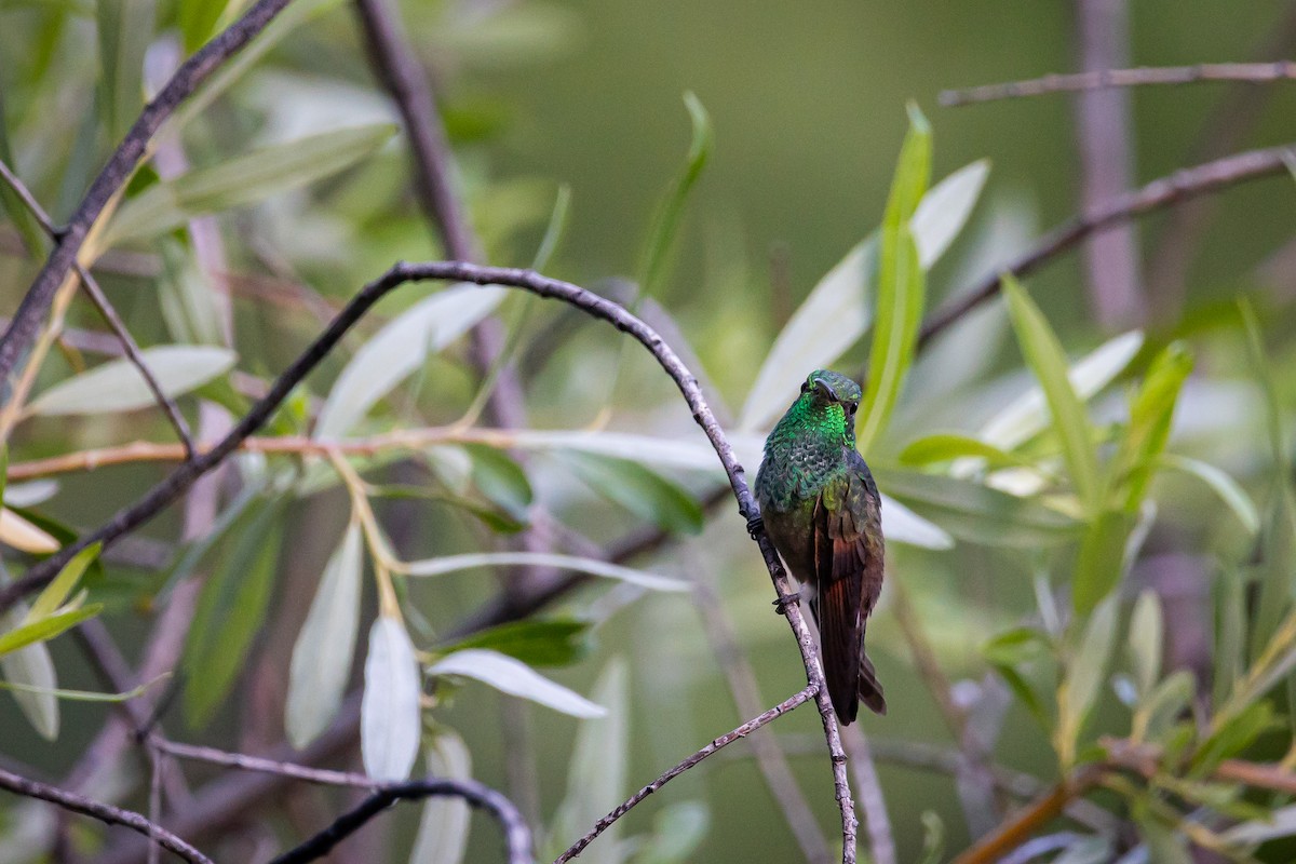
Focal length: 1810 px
What's the range from the camera to the pale green leaf @ (x=325, y=643)?
About 451 mm
Planning a pinch grasp: is the out-of-focus leaf @ (x=896, y=285) narrower than the 23 mm finger gap? Return a boolean.
True
Which is greater in size, the pale green leaf @ (x=325, y=643) or the out-of-focus leaf @ (x=896, y=285)?
The out-of-focus leaf
The length of the narrow willow leaf @ (x=544, y=563) is what?
About 69 mm
How wide do my fingers need to spread to hold the pale green leaf @ (x=325, y=643)?
About 15 mm
Range to the narrow willow leaf @ (x=544, y=563)?
About 439 mm
Estimate how far from the lens the out-of-focus leaf @ (x=896, y=285) is.
About 447 mm
